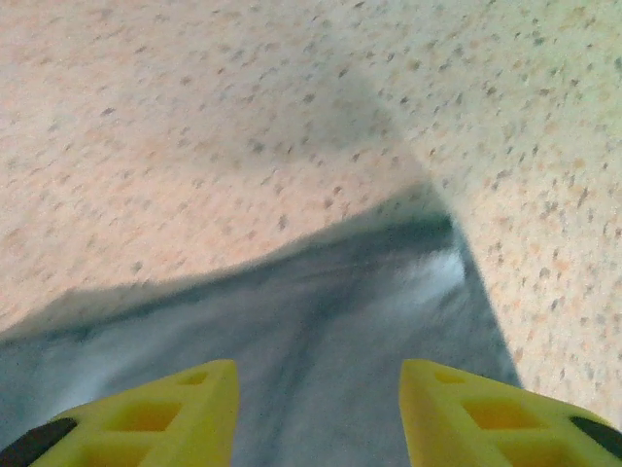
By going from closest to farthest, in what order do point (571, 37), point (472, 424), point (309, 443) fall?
point (472, 424), point (571, 37), point (309, 443)

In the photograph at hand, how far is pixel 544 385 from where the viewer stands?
144mm

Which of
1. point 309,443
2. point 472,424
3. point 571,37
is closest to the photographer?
point 472,424

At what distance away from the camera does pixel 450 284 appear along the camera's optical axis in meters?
0.146

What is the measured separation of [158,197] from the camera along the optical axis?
165mm

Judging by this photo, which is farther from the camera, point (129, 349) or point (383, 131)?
point (129, 349)

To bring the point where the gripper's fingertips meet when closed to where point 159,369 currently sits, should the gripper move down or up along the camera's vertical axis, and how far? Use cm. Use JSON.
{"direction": "down", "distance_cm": 2.5}

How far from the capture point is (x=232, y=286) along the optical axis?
163 millimetres

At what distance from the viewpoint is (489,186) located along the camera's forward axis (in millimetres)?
140

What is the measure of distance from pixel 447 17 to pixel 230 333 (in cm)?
15.0

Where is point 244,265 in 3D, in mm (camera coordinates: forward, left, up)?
(161, 29, -12)

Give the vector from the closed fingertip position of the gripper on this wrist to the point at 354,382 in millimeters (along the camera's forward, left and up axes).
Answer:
(65, -16, -26)

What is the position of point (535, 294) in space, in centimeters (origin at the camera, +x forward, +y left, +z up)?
(14.1, -8.4, -2.1)

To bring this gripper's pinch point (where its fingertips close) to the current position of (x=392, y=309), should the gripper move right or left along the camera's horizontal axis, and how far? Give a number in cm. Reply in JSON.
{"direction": "right", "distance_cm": 3.0}

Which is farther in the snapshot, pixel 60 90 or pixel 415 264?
pixel 60 90

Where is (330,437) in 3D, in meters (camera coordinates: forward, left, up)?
(0.162, -0.008, -0.086)

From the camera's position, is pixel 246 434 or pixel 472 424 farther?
pixel 246 434

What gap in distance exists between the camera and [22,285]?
183 millimetres

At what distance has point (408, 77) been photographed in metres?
0.141

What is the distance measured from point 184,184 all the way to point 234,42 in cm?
6.1

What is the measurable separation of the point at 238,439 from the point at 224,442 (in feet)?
0.334

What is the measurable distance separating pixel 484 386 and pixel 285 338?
0.325 feet

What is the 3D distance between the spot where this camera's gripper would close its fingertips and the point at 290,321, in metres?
0.068

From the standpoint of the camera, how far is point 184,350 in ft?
0.558

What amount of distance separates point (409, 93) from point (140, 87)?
0.112 meters

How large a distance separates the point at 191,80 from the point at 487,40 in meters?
0.115

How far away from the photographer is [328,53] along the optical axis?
0.477 ft
